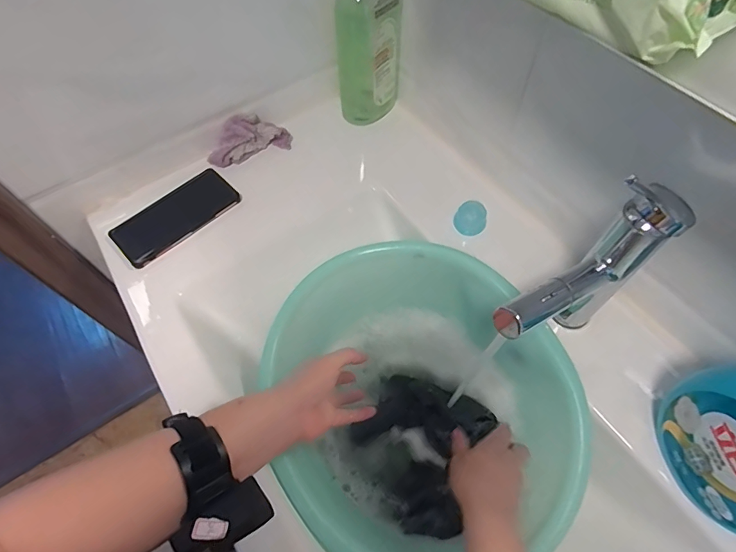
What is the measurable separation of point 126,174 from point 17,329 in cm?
128.8

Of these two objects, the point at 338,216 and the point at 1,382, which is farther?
the point at 1,382

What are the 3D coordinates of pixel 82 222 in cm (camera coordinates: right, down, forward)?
(-41.9, -7.9, 63.3)

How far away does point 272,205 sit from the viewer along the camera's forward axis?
2.089 ft

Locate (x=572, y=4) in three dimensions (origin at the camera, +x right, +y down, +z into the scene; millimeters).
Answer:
(132, -176, 279)

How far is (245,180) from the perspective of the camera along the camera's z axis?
0.650 m

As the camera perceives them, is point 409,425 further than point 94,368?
No

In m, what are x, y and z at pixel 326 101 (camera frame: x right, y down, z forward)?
(-0.068, -0.286, 0.705)

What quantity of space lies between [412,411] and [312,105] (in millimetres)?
498

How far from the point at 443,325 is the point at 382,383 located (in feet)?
0.394

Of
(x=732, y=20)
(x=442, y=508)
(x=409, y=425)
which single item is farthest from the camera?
(x=409, y=425)

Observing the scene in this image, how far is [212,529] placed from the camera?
0.320 metres

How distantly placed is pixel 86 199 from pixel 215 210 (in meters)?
0.188

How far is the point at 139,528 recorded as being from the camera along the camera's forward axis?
12.32 inches

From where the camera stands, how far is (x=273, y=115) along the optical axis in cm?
68.9

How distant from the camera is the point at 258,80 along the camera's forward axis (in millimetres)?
652

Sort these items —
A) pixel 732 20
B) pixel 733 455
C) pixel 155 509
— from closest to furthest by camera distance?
pixel 732 20
pixel 155 509
pixel 733 455

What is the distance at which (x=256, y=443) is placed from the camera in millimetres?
375

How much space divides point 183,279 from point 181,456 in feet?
0.934

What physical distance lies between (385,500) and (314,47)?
0.640m

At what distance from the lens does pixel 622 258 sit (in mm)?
398

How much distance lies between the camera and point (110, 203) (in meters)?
0.631
